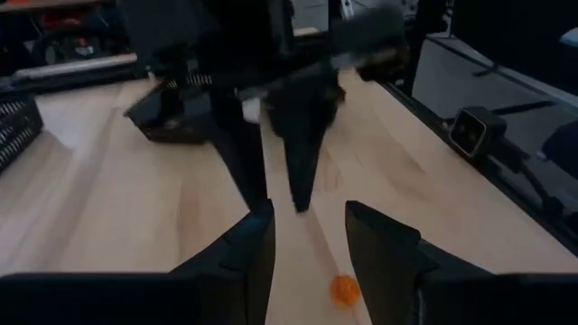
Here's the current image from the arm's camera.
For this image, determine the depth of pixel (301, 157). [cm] Estimated at 17.2 cm.
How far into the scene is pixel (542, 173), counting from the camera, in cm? Estimated at 30.1 cm.
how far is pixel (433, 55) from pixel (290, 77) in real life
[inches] Close to 117.1 in.
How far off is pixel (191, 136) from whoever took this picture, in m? Approximately 0.404 m.
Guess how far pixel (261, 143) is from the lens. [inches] I'd say 8.6 in.
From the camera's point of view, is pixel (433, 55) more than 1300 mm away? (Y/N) Y.
